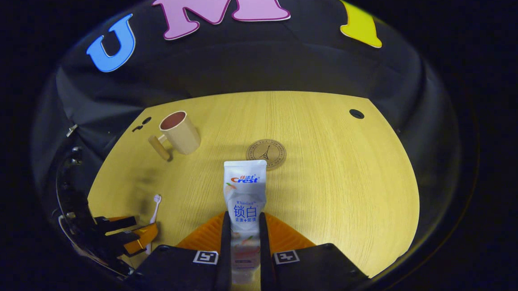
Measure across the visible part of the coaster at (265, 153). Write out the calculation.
True size: about 8.4 cm
Opposite edges: (251, 145), (283, 160)
Size in pixels = sqrt((283 - 251)^2 + (160 - 145)^2) = 35 px
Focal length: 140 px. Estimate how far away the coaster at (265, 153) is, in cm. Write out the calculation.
Distance = focal length * true size / size in pixels = 140 * 8.4 / 35 = 33.6 cm
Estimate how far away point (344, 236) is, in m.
0.169
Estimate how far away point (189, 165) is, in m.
0.336
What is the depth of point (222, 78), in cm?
45.1
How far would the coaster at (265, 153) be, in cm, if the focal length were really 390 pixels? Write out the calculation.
Distance = focal length * true size / size in pixels = 390 * 8.4 / 35 = 93.6 cm
